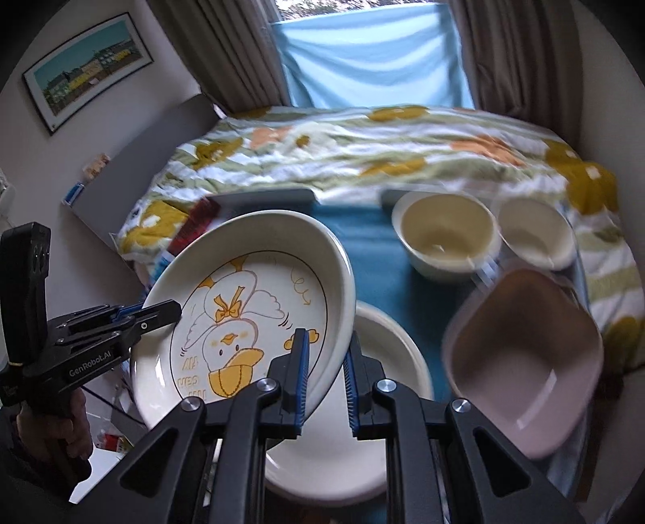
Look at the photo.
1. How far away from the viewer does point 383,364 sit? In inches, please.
8.0 in.
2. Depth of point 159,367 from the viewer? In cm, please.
14.8 cm.
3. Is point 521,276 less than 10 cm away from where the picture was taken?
No.
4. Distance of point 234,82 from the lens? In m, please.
1.099 m.
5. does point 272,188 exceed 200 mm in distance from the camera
Yes.
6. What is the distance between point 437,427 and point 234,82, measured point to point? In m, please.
1.710 m.
